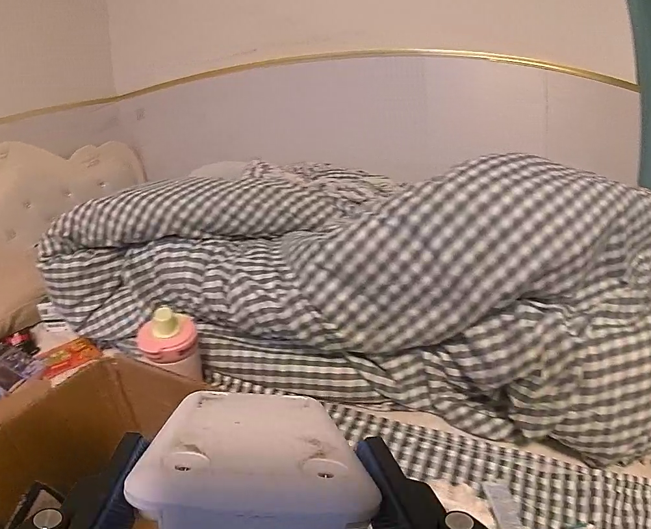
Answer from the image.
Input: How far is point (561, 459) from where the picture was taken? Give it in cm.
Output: ~42.1cm
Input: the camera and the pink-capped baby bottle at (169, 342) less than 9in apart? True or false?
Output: false
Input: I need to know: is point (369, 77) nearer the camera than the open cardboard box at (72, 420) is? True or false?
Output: false
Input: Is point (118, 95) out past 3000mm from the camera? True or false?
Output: false
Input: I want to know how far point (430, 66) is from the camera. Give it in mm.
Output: ~1145mm
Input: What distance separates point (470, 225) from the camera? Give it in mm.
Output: ~437mm
